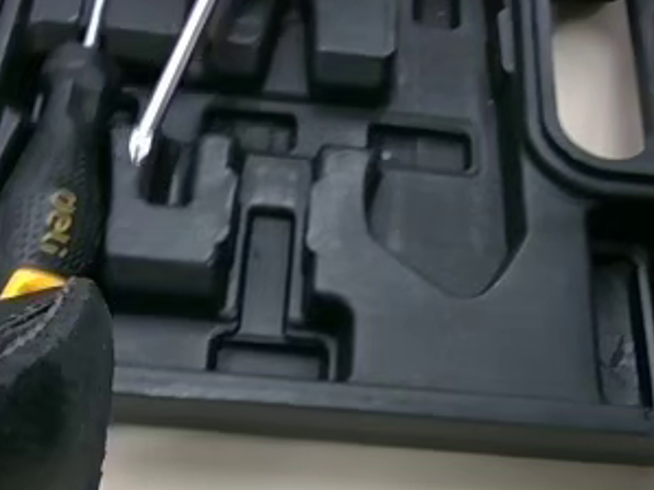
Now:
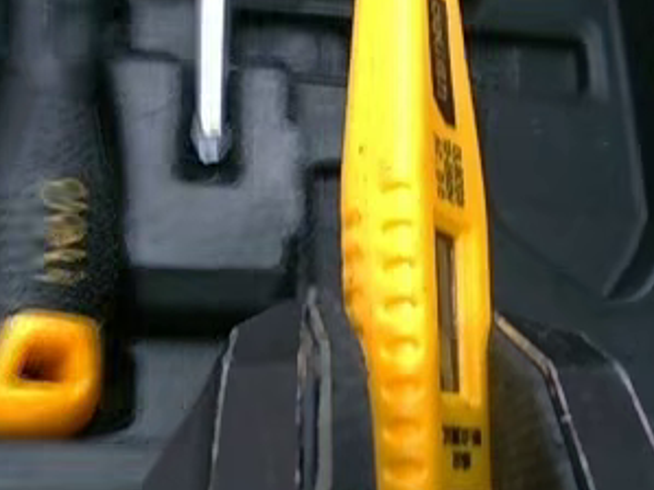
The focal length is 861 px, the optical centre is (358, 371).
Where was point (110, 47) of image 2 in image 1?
[115, 122]
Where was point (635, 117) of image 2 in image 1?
[496, 180]
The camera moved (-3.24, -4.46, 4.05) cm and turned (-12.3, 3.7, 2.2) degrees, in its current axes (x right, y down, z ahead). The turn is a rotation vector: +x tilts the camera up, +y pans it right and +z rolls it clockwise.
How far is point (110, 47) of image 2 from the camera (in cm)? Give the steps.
In image 1: (115, 122)
Lens distortion: small
Corrected for the turn = (115, 122) rotated by (12.3, -3.7, -2.2) degrees = (13, -91)
Disparity in y = -91 − 47 = -138 px
Pixels from centre = -91 − 371 = -462 px
Depth = (focal length × move down − pixels from centre × move ahead) ÷ disparity = (861 × (-4.46) − (-462) × 4.05) ÷ (-138) = (-3840.06 − (-1871.1)) ÷ (-138) = -1968.96 ÷ (-138) = 14.3 cm
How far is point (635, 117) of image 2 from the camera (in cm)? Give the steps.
In image 1: (496, 180)
Lens distortion: small
Corrected for the turn = (496, 180) rotated by (12.3, -3.7, -2.2) degrees = (436, -29)
Disparity in x = 436 − 635 = -199 px
Pixels from centre = 436 − 358 = 78 px
Depth = (focal length × move right − pixels from centre × move ahead) ÷ disparity = (861 × (-3.24) − 78 × 4.05) ÷ (-199) = (-2789.64 − 315.9) ÷ (-199) = -3105.54 ÷ (-199) = 15.6 cm
